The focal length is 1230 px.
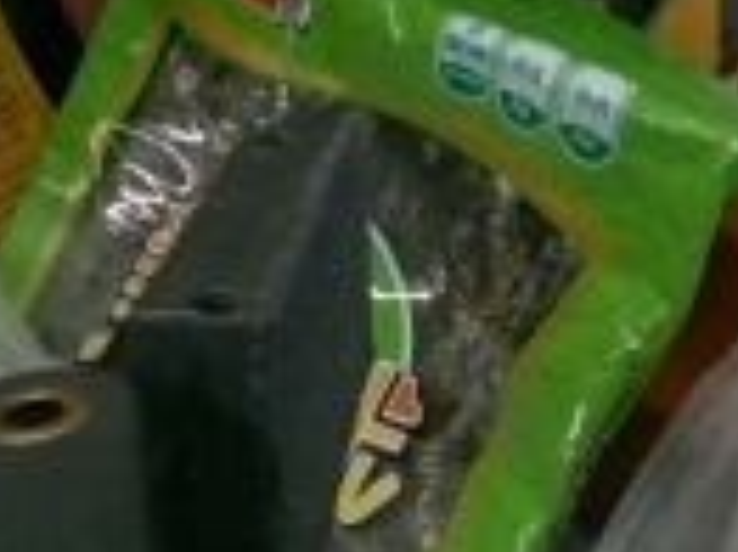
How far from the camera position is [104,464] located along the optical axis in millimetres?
65

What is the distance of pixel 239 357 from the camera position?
7.3 cm

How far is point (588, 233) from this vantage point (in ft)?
0.469

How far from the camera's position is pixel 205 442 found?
0.075 m

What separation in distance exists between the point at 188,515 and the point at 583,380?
0.233ft

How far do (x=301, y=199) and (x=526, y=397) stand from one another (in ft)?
0.210

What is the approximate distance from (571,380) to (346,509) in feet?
0.117

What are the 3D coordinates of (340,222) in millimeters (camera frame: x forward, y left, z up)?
(95, 2, 4)

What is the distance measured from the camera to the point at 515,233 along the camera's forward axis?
14.9cm

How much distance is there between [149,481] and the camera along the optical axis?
2.63 inches

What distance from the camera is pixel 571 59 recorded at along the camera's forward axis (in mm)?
143

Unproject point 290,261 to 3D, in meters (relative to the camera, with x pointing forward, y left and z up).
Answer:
(0.080, 0.005, 0.001)

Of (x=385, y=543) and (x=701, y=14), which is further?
(x=701, y=14)

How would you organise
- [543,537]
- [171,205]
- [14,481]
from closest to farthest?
[14,481]
[543,537]
[171,205]

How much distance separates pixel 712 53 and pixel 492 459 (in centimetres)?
8.8

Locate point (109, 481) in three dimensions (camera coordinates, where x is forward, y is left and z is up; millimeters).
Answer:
(64, 12, -10)

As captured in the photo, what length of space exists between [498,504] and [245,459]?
7.4cm

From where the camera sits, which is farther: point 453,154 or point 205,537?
point 453,154

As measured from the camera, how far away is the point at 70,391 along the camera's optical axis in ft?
0.233

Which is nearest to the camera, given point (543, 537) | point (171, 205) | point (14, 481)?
point (14, 481)

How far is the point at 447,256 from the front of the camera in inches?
6.10

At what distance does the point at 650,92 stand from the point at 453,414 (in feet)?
0.149
